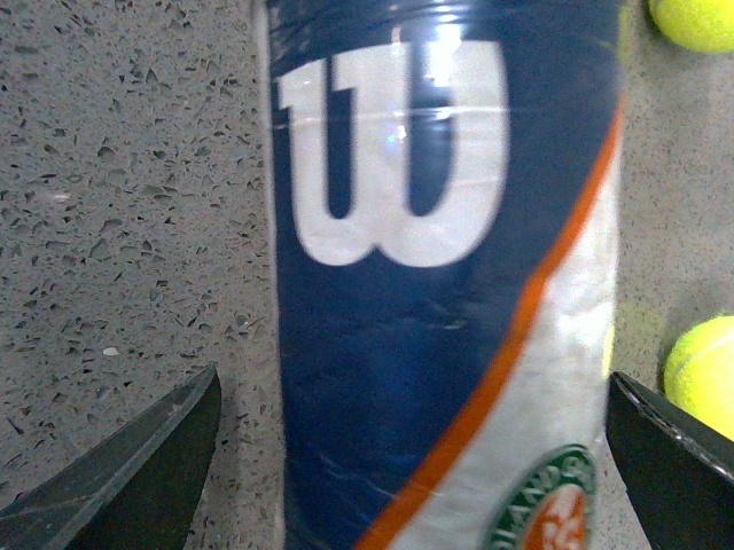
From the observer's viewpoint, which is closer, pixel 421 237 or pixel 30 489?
pixel 421 237

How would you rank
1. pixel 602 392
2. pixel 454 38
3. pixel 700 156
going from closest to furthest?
pixel 454 38, pixel 602 392, pixel 700 156

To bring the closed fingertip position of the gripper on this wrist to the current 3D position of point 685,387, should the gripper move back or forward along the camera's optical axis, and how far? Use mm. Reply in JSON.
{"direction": "forward", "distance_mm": 113}

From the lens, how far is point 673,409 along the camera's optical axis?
8.3 centimetres

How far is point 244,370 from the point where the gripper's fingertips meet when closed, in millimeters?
44

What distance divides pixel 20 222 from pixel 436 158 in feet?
0.281

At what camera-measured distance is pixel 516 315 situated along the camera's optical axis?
72 millimetres

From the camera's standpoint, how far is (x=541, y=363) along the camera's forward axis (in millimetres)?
75

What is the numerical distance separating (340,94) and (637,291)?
21.3 centimetres

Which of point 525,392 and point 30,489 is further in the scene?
point 30,489

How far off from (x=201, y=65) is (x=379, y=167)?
0.067m

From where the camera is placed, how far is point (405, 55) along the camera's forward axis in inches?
2.59

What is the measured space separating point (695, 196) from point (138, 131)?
0.289m

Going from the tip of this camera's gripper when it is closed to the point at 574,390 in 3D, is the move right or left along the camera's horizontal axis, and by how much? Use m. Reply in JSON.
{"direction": "right", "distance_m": 0.029}

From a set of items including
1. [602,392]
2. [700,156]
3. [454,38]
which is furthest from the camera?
[700,156]

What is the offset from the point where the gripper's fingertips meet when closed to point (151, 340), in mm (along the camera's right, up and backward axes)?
(-59, 8, -7)

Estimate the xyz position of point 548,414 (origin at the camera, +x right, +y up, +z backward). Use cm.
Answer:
(3.1, -2.3, -7.7)

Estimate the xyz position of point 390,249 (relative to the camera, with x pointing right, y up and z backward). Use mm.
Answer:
(4, 5, -70)

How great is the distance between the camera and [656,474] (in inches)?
3.19

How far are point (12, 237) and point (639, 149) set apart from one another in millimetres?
253

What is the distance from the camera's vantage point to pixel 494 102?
0.218 feet

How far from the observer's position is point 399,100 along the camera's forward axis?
67 millimetres

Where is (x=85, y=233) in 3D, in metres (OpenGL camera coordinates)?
(-0.062, 0.010, -0.099)

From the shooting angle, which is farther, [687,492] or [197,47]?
[197,47]

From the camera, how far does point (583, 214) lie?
0.075 meters

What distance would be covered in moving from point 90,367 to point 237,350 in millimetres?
33

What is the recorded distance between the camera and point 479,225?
0.068m
